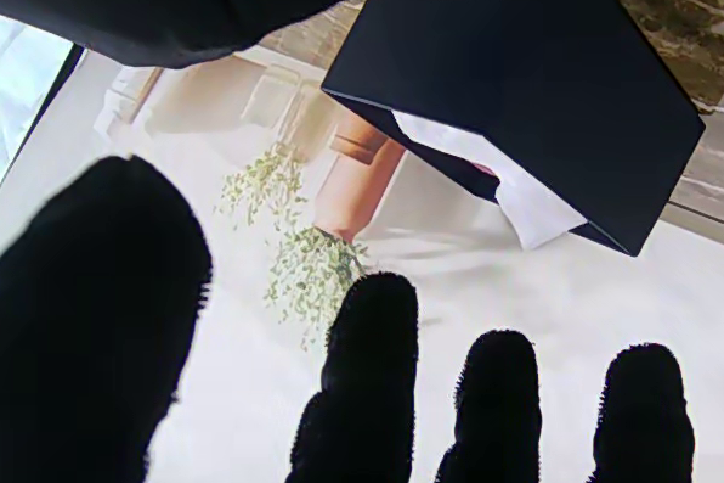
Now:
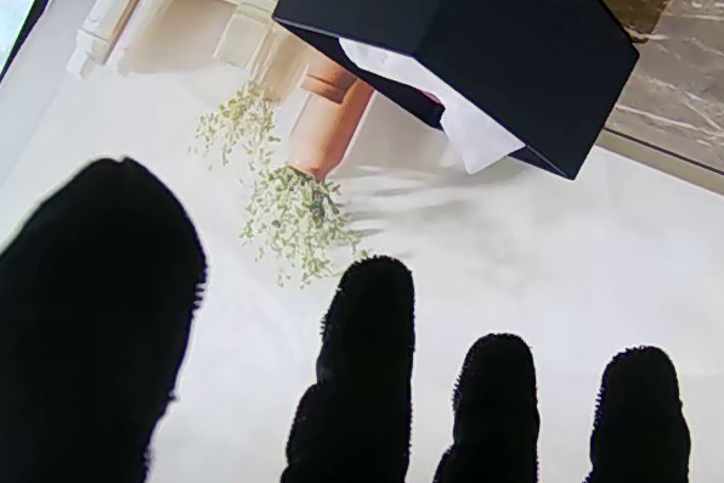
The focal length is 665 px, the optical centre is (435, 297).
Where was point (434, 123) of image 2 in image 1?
[485, 195]
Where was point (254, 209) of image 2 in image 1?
[279, 271]
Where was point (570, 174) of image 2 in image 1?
[632, 251]
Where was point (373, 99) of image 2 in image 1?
[404, 160]
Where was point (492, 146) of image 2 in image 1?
[552, 222]
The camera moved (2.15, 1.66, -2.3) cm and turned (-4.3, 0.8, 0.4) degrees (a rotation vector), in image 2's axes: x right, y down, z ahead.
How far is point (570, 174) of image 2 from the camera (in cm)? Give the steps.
In image 1: (632, 251)
Lens distortion: small
Without the rotation = (632, 251) rotated by (4.3, -0.8, -0.4) degrees = (623, 199)
Parallax in x = 623 - 570 = 53 px
Pixels from centre = 623 - 435 = 188 px
Depth = (focal length * move right - pixels from centre * move ahead) / parallax = (665 * 2.15 - 188 * (-2.3)) / 53 = (1429.75 - (-432.4)) / 53 = 1862.15 / 53 = 35.1 cm
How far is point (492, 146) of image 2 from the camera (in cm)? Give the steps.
In image 1: (552, 222)
Lens distortion: small
Without the rotation = (552, 222) rotated by (4.3, -0.8, -0.4) degrees = (543, 170)
Parallax in x = 543 - 492 = 51 px
Pixels from centre = 543 - 435 = 108 px
Depth = (focal length * move right - pixels from centre * move ahead) / parallax = (665 * 2.15 - 108 * (-2.3)) / 51 = (1429.75 - (-248.4)) / 51 = 1678.15 / 51 = 32.9 cm
